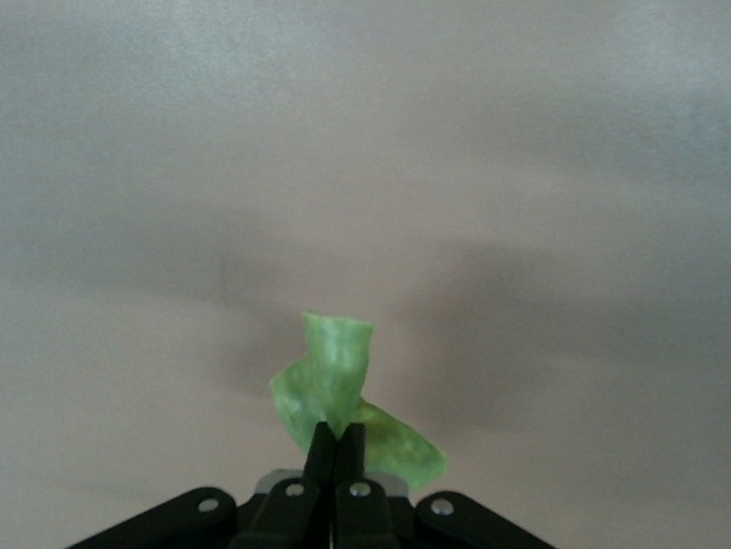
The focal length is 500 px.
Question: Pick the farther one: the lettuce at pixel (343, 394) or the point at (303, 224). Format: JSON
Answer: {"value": "point at (303, 224)"}

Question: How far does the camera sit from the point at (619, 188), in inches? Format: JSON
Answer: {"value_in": 9.6}

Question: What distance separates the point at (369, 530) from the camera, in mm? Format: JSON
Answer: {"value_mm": 96}

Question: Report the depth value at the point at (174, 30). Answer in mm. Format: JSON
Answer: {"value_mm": 243}

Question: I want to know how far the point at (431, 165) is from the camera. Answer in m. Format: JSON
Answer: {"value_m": 0.252}

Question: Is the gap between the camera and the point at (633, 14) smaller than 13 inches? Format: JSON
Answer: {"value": true}

